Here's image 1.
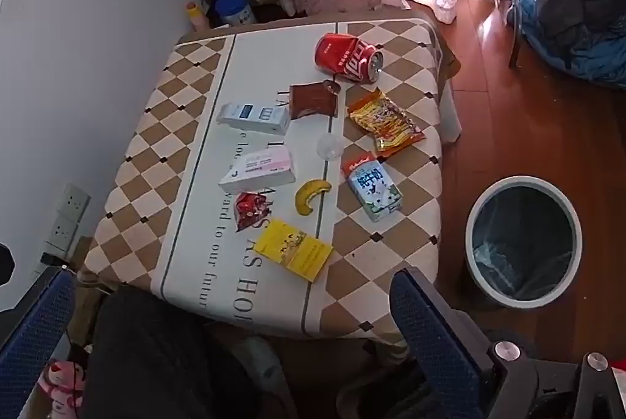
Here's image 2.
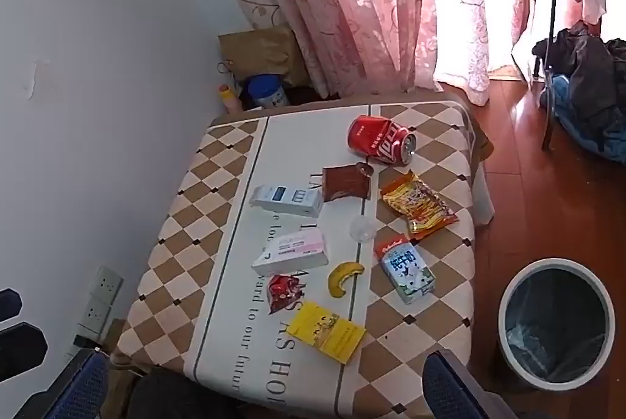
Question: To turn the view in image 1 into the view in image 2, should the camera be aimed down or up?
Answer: up

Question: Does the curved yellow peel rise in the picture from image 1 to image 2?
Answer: no

